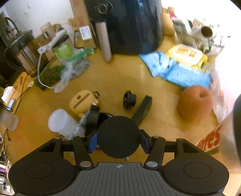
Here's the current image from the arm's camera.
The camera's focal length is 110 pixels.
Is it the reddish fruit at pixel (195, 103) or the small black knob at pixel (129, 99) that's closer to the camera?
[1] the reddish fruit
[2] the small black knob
1

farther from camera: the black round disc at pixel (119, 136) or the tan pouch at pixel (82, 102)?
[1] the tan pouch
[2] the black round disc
1

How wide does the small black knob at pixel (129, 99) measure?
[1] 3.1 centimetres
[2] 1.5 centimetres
1

